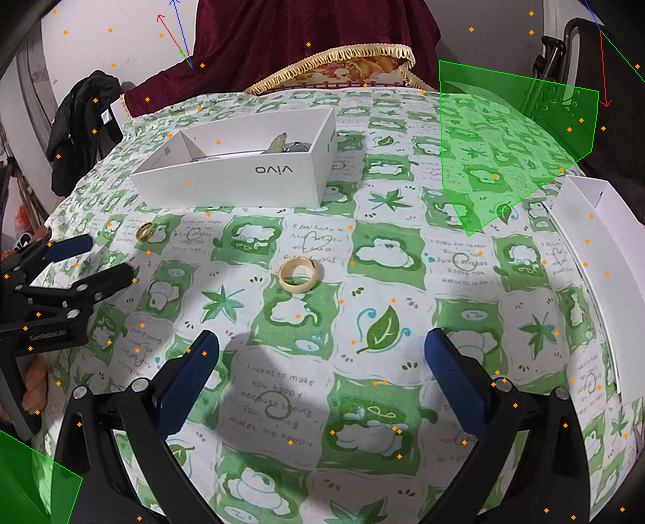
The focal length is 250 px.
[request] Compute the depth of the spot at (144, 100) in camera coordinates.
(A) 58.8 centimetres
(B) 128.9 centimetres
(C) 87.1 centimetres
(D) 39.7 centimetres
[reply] D
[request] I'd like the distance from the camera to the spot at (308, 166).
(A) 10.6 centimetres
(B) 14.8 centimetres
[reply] B
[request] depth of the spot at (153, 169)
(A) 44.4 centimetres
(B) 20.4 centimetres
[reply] B
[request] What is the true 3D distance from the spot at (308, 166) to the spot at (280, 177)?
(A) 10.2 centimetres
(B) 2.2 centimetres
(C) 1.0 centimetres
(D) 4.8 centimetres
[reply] B
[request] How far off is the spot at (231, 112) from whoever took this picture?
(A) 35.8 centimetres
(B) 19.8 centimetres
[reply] A
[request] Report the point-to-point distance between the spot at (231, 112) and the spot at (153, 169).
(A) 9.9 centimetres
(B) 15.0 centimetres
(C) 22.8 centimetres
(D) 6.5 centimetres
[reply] C
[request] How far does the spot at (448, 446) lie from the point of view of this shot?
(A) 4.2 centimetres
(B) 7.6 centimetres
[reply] B
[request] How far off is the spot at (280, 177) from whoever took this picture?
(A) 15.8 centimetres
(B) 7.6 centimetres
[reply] A
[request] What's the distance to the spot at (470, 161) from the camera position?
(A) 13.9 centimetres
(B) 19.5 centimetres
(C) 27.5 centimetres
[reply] B
